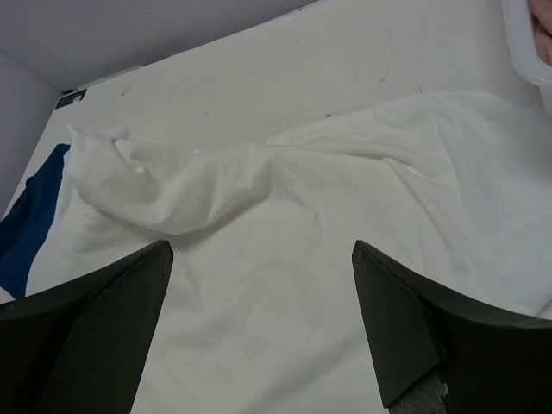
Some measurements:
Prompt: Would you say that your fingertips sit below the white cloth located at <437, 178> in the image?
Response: yes

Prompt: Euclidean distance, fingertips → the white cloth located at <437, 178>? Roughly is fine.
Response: 24 cm

